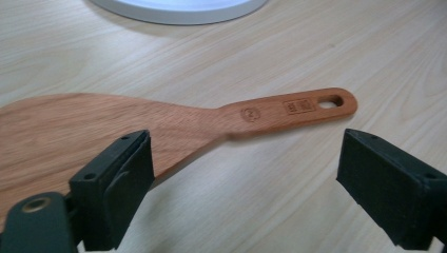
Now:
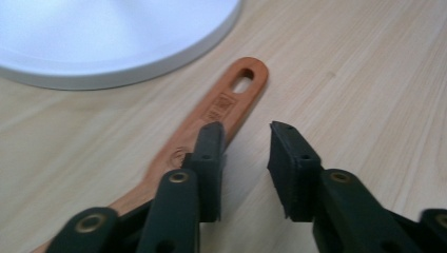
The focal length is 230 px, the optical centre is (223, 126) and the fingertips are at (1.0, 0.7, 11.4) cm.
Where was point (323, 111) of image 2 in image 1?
[320, 65]
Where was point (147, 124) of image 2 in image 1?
[192, 49]
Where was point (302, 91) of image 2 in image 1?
[307, 50]
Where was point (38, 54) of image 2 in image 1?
out of view
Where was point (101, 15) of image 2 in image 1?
out of view
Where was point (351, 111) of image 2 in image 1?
[342, 68]
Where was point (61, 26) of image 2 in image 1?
out of view
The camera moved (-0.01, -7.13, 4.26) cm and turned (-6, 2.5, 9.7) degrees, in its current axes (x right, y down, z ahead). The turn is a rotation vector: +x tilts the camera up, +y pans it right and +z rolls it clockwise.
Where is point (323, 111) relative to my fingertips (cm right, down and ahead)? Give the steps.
In image 1: (320, 65)
Lens distortion: small
With the camera's turn undone = (320, 65) rotated by (6, -2.5, -9.7) degrees = (298, 25)
Shift in y = 25 - 111 = -86 px
Pixels from centre = 25 - 126 = -101 px
Depth = (focal length × move down - pixels from centre × move ahead) / shift = (230 × (-7.13) - (-101) × 4.26) / (-86) = (-1639.9 - (-430.26)) / (-86) = -1209.64 / (-86) = 14.1 cm
Right of the camera = (x - centre x) × depth / focal length = (323 - 223) × 14.1 / 230 = 6.1 cm
Down from the camera = (y - centre y) × depth / focal length = (111 - 126) × 14.1 / 230 = -0.9 cm
Offset = (right, down, depth) - fingertips = (6.1, -0.9, 14.1) - (1.0, 0.7, 11.4) = (5.1, -1.6, 2.7) cm
Between the fingers? no
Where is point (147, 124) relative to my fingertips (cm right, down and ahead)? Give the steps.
In image 1: (192, 49)
Lens distortion: small
With the camera's turn undone = (192, 49) rotated by (6, -2.5, -9.7) degrees = (165, 28)
Shift in y = 28 - 124 = -96 px
Pixels from centre = 28 - 126 = -98 px
Depth = (focal length × move down - pixels from centre × move ahead) / shift = (230 × (-7.13) - (-98) × 4.26) / (-96) = (-1639.9 - (-417.48)) / (-96) = -1222.42 / (-96) = 12.7 cm
Right of the camera = (x - centre x) × depth / focal length = (147 - 223) × 12.7 / 230 = -4.2 cm
Down from the camera = (y - centre y) × depth / focal length = (124 - 126) × 12.7 / 230 = -0.1 cm
Offset = (right, down, depth) - fingertips = (-4.2, -0.1, 12.7) - (1.0, 0.7, 11.4) = (-5.2, -0.8, 1.3) cm
Between the fingers? no
